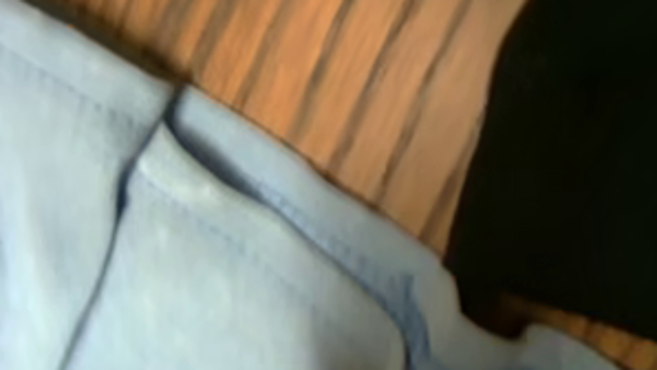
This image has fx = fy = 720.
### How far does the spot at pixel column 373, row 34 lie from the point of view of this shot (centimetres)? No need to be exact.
12

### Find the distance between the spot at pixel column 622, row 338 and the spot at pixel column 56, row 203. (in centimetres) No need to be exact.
11

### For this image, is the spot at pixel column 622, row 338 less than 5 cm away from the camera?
no

